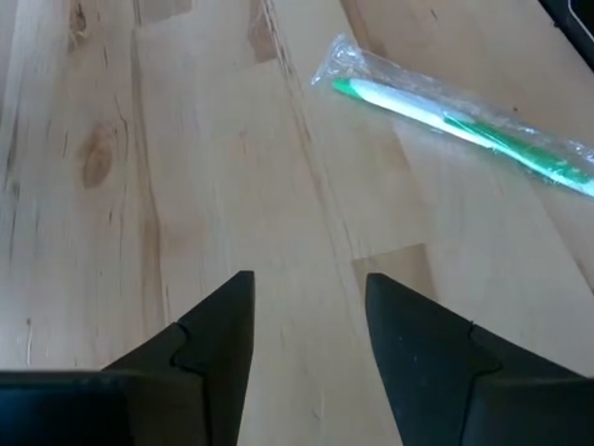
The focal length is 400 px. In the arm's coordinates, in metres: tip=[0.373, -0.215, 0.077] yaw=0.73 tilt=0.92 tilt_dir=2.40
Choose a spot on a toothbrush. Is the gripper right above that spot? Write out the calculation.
Toothbrush: at (400, 100)
Spot straight below the gripper: (317, 351)
Offset right in the picture ≈ 0.046 m
Offset up in the picture ≈ 0.107 m
Picture right, in the arm's axes = (cos(yaw), sin(yaw)) = (cos(0.73), sin(0.73)) = (0.745, 0.667)
Picture up, in the arm's axes = (-sin(yaw), cos(yaw)) = (-0.667, 0.745)
Move = offset right * picture right + offset up * picture up = 0.046 * (0.745, 0.667) + 0.107 * (-0.667, 0.745) = (-0.037, 0.110) m
New position = tip + move = (0.373, -0.215) + (-0.037, 0.110) = (0.336, -0.105) m
Distance to move = sqrt((-0.037)^2 + 0.110^2) = 0.116 m
Lined up (within 0.02 m)? 0.116 >= 0.02, so no
